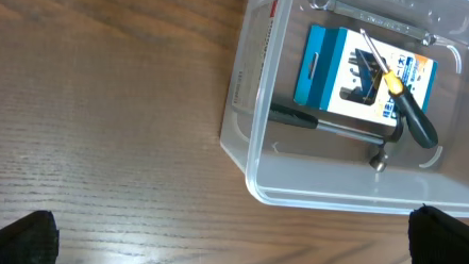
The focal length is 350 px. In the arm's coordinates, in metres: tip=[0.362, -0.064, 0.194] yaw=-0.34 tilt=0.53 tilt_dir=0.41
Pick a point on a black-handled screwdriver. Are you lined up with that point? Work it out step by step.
Black-handled screwdriver: at (423, 132)
Spot straight below the gripper: (146, 118)
Gap right in the picture ≈ 0.261 m
Gap up in the picture ≈ -0.022 m
Picture right, in the arm's axes = (cos(yaw), sin(yaw)) = (cos(-0.34), sin(-0.34)) = (0.943, -0.333)
Picture up, in the arm's axes = (-sin(yaw), cos(yaw)) = (0.333, 0.943)
Move = gap right · picture right + gap up · picture up = 0.261 · (0.943, -0.333) + (-0.022) · (0.333, 0.943) = (0.239, -0.108) m
Goal = tip + move = (0.362, -0.064) + (0.239, -0.108) = (0.601, -0.172) m
Length of the move = √(0.239² + (-0.108)²) = 0.262 m
Lined up (within 0.02 m)? 0.262 ≥ 0.02, so no
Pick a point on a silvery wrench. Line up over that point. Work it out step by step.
Silvery wrench: at (323, 1)
Spot straight below the gripper: (146, 118)
Gap right in the picture ≈ 0.167 m
Gap up in the picture ≈ 0.105 m
Picture right, in the arm's axes = (cos(yaw), sin(yaw)) = (cos(-0.34), sin(-0.34)) = (0.943, -0.333)
Picture up, in the arm's axes = (-sin(yaw), cos(yaw)) = (0.333, 0.943)
Move = gap right · picture right + gap up · picture up = 0.167 · (0.943, -0.333) + 0.105 · (0.333, 0.943) = (0.192, 0.043) m
Goal = tip + move = (0.362, -0.064) + (0.192, 0.043) = (0.554, -0.021) m
Length of the move = √(0.192² + 0.043²) = 0.197 m
Lined up before the move (within 0.02 m)? 0.197 ≥ 0.02, so no
